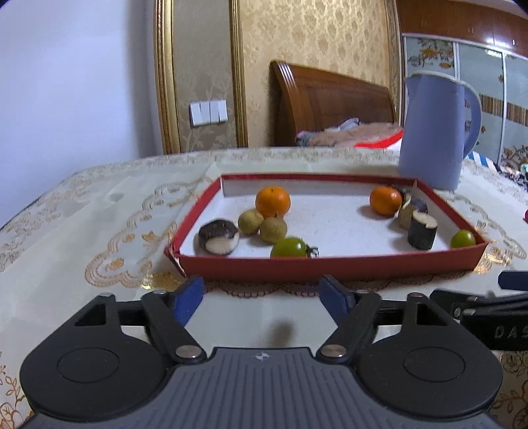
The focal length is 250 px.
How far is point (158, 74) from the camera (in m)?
0.723
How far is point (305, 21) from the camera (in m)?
1.157
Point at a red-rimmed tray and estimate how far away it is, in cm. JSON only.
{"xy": [360, 245], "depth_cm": 24.9}
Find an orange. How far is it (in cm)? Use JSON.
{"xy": [272, 201], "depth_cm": 29.1}
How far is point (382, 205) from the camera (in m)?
0.290
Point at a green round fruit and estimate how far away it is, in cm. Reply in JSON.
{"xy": [462, 239], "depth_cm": 20.0}
